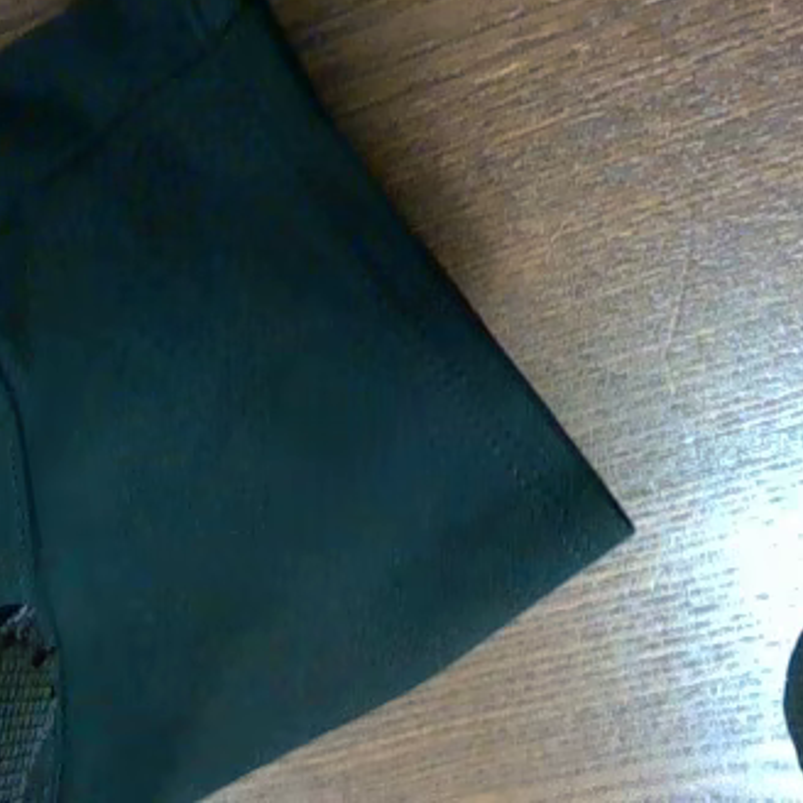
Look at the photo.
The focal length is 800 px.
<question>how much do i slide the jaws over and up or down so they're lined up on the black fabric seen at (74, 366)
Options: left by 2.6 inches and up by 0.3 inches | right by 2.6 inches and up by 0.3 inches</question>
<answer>left by 2.6 inches and up by 0.3 inches</answer>
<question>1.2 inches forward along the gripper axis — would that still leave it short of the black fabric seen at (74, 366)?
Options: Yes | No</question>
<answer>Yes</answer>
